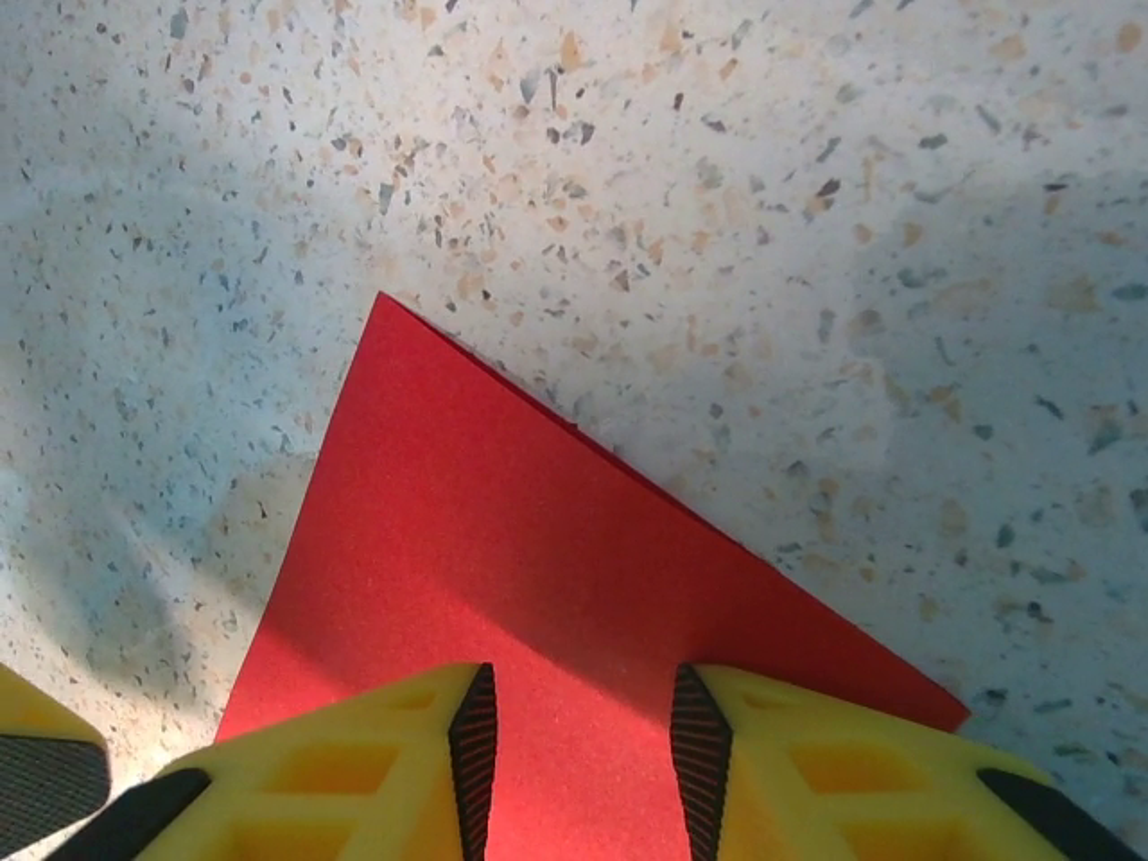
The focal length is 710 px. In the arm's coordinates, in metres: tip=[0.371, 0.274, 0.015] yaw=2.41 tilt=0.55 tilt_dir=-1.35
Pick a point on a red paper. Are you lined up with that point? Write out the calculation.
Red paper: at (469, 530)
Going straight down, the gripper lands at: (606, 678)
Gap right in the image: about -0.022 m
Gap up in the image: about 0.019 m
Image right, in the arm's axes = (cos(yaw), sin(yaw)) = (cos(2.41), sin(2.41)) = (-0.744, 0.668)
Image up, in the arm's axes = (-sin(yaw), cos(yaw)) = (-0.668, -0.744)
Move = gap right * image right + gap up * image up = -0.022 * (-0.744, 0.668) + 0.019 * (-0.668, -0.744) = (0.004, -0.029) m
Goal = tip + move = (0.371, 0.274) + (0.004, -0.029) = (0.375, 0.245) m
Length of the move = sqrt(0.004^2 + (-0.029)^2) = 0.029 m
Lined up (within 0.02 m)? 0.029 >= 0.02, so no
